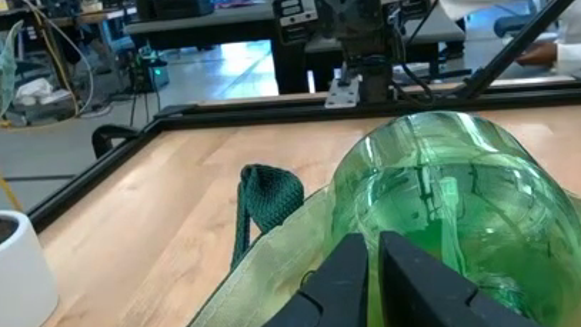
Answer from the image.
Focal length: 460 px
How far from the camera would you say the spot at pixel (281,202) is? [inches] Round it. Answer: 7 inches.
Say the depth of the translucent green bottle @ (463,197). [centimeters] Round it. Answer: 12 centimeters.
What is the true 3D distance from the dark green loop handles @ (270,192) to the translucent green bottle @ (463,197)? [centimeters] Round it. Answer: 8 centimeters.
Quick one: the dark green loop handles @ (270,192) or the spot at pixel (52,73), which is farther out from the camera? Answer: The spot at pixel (52,73).
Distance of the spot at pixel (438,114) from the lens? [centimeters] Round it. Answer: 16 centimeters.
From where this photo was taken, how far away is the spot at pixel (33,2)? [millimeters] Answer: 4347 millimeters.
